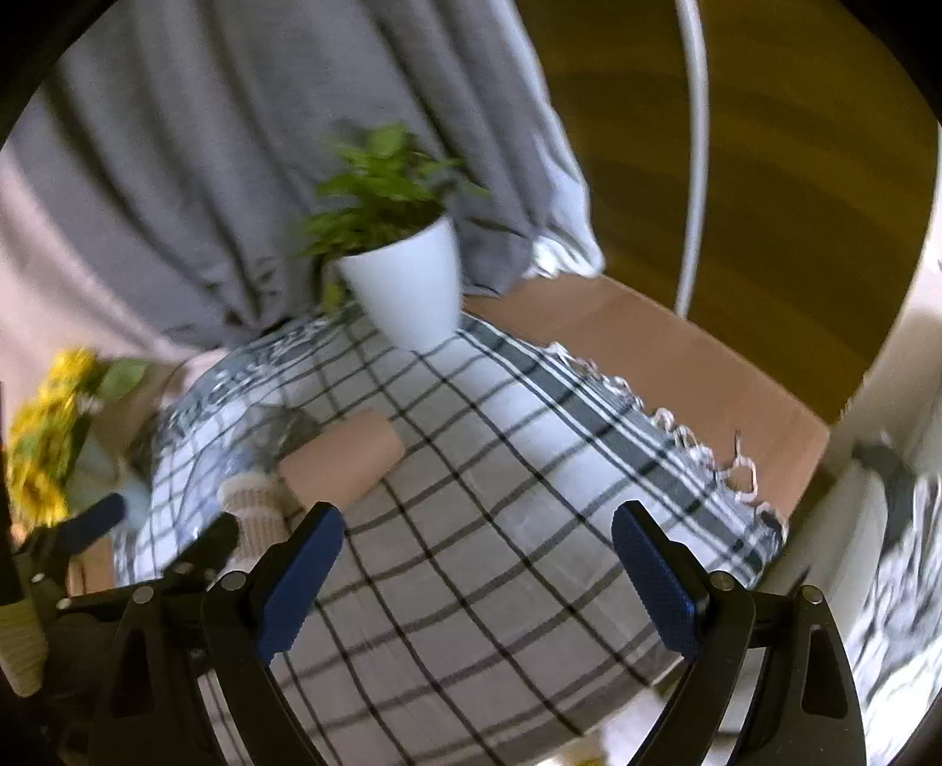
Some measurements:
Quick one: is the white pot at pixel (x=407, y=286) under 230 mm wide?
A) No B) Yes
B)
